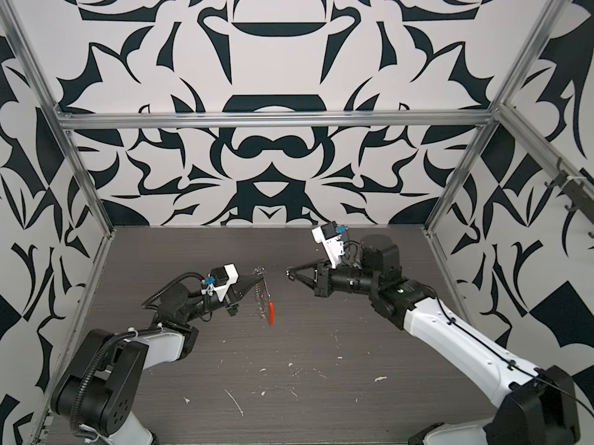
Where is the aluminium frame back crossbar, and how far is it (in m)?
(479, 120), 0.965 m
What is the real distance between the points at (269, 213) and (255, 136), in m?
0.306
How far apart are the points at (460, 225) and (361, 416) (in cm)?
70.1
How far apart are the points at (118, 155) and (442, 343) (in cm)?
100.3
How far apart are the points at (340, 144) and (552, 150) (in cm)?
50.6
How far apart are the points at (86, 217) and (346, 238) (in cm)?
90.1
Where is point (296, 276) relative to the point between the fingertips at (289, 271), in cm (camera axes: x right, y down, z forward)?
1.3, 1.1, -1.1
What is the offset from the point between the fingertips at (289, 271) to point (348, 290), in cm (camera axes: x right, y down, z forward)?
11.0, 3.5, -7.9
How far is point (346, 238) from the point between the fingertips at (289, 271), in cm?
14.9
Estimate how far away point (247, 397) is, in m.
0.865
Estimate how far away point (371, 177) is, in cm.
114.7
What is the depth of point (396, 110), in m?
0.962
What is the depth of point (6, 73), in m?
0.787
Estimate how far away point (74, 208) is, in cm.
107.4
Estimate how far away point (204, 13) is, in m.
0.777
